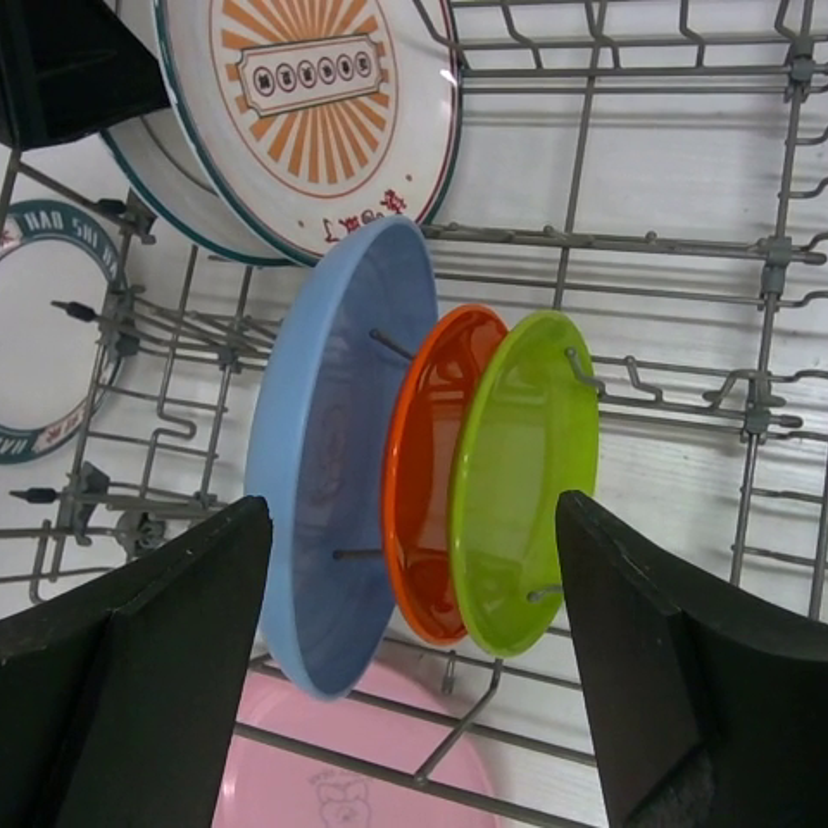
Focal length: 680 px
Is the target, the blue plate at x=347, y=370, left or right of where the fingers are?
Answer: left
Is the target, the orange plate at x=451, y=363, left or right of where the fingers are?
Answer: right
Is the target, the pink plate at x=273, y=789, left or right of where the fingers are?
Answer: left
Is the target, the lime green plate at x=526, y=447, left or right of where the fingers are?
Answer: right
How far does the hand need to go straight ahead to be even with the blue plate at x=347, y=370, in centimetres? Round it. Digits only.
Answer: 12
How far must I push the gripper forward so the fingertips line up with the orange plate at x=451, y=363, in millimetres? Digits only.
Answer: 112
